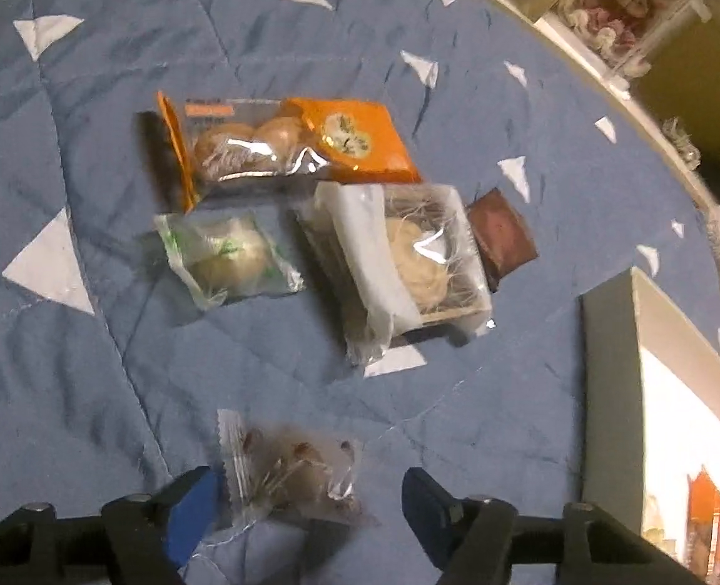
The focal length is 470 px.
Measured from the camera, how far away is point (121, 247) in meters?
0.16

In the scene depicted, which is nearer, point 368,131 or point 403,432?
point 403,432

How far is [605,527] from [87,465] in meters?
0.15

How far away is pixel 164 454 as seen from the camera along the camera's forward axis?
0.465 feet

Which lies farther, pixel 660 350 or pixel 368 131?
pixel 660 350

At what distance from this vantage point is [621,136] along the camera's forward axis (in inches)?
19.88

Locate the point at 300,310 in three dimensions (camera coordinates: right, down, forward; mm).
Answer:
(-25, 7, 194)

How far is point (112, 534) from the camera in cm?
7.0

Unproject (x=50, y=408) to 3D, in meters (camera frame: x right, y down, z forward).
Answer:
(-0.102, 0.035, 0.126)

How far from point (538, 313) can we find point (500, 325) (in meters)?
0.04

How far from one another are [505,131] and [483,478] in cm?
26.2

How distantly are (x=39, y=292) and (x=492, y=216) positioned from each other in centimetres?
24.5

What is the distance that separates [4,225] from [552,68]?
1.799 ft

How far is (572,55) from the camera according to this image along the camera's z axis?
0.52 metres

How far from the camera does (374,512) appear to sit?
175 mm

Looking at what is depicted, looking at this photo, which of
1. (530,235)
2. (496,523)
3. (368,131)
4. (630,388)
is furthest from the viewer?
(530,235)

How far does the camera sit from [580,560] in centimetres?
6.6

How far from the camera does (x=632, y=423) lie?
0.777 ft

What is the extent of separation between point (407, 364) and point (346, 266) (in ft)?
0.18

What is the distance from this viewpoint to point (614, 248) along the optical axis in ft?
1.25

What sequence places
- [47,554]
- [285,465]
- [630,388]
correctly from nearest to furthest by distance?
[47,554] → [285,465] → [630,388]

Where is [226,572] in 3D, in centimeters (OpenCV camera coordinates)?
(-4.4, 9.4, 13.2)
